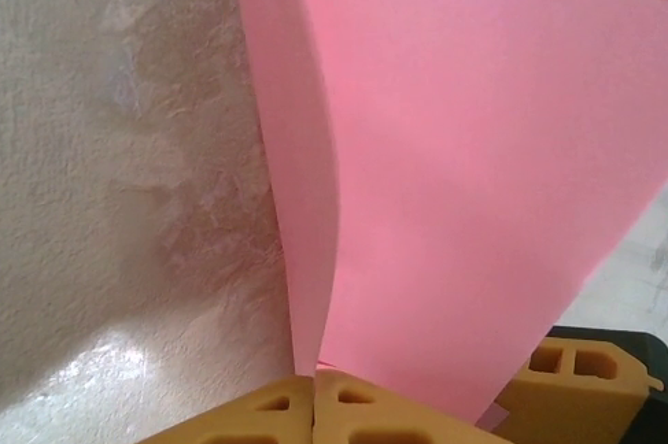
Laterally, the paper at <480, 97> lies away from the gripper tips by 35 millimeters to the right.
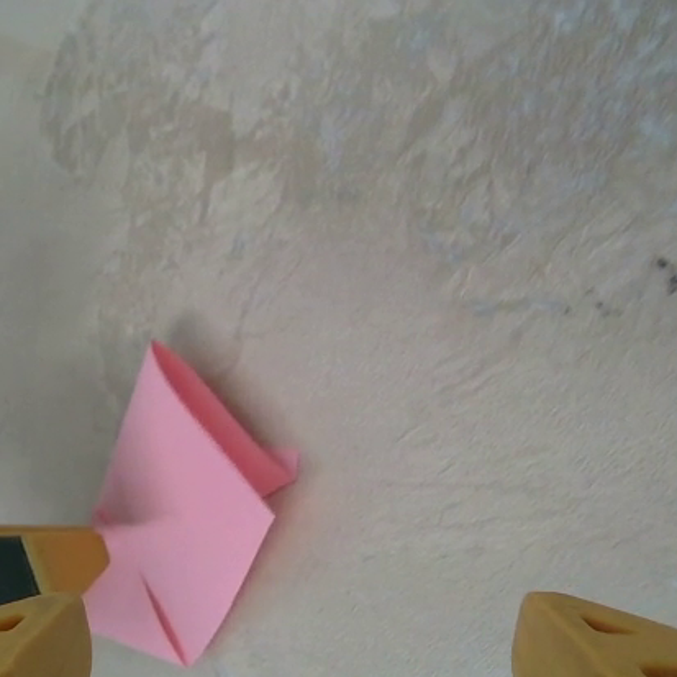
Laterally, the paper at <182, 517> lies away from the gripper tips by 50 millimeters to the left.
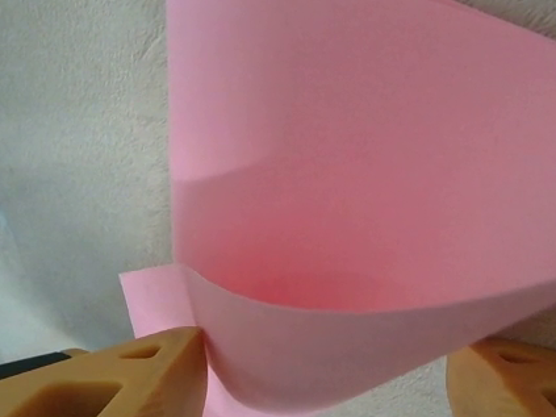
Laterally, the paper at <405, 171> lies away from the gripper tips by 10 millimeters to the right.
